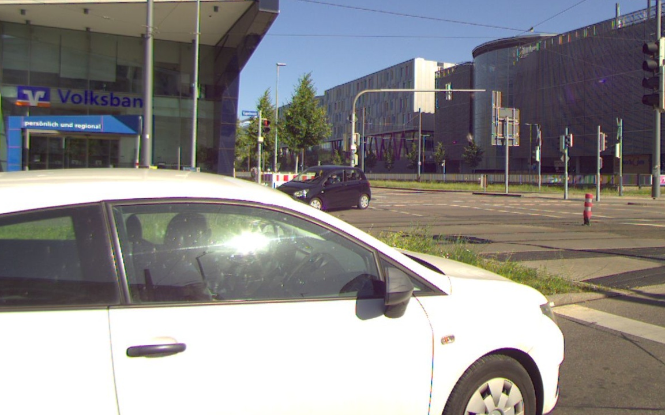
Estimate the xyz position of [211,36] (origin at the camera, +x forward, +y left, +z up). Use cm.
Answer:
(3273, 673, 941)

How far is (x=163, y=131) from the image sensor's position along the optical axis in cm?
3817

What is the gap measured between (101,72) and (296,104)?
35.7ft

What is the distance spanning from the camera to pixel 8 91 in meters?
31.2

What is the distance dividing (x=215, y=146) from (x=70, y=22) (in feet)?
31.2

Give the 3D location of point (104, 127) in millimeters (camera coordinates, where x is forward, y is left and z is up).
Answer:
(30506, 11459, 4018)

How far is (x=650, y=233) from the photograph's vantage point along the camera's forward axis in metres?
11.4

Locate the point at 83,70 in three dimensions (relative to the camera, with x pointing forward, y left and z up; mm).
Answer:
(32296, 13324, 7233)

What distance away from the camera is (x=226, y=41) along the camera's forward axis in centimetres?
3439

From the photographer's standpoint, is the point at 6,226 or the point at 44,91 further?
the point at 44,91

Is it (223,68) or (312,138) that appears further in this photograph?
(312,138)

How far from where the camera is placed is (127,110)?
30727 mm

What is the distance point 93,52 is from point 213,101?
6.64 metres

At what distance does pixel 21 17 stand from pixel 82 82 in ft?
13.2

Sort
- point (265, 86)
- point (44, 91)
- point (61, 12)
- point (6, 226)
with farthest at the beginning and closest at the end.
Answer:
point (265, 86), point (44, 91), point (61, 12), point (6, 226)

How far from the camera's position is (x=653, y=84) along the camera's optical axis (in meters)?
8.42

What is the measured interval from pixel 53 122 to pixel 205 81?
10796 millimetres

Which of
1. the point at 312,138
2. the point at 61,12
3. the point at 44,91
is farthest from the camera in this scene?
the point at 312,138

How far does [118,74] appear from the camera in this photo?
36.6 metres

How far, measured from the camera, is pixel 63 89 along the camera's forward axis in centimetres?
3176

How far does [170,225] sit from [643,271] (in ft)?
22.4

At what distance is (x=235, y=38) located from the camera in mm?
33105

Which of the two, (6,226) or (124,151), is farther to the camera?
(124,151)
